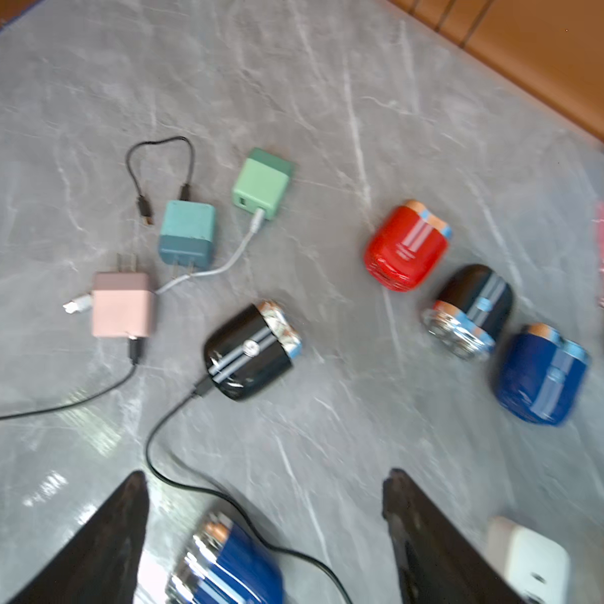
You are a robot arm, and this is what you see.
**need width of the pink charger at (124, 306)
[A] 2 centimeters
[B] 1 centimeter
[C] 4 centimeters
[D] 9 centimeters**
[C]

**Looking at the picture, what's the actual width of the mint-green charger at (262, 182)?
[A] 7 centimeters
[B] 4 centimeters**
[B]

**Hey, how wide's the teal charger at (187, 235)?
[A] 4 centimeters
[B] 3 centimeters
[C] 7 centimeters**
[A]

**What's nearer the camera in this picture, the teal charger at (187, 235) or the blue shaver at (229, 567)?
[A] the blue shaver
[B] the teal charger**
[A]

**What's the distance from my viewpoint to the black electric shaver at (247, 350)?
[A] 81 centimeters
[B] 24 centimeters
[C] 44 centimeters
[D] 13 centimeters**
[B]

**distance from camera to the pink charger at (124, 306)?
[A] 12 centimeters
[B] 5 centimeters
[C] 25 centimeters**
[C]

